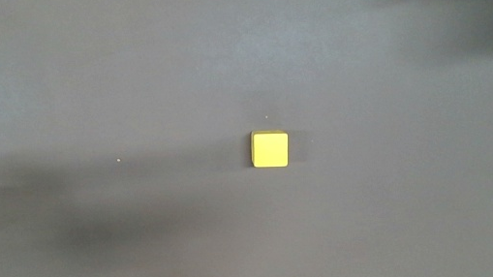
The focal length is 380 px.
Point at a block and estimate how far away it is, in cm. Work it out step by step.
Position in the image: (270, 148)
Edge pixels: (250, 149), (289, 149)
Size in the image = 289 − 250 = 39 px
Actual size ≈ 5.6 cm
Depth = focal length × actual size / size in the image = 380 × 5.6 / 39 = 54.6 cm
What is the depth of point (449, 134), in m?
0.579
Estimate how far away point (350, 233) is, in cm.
62.3
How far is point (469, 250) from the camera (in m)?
0.621
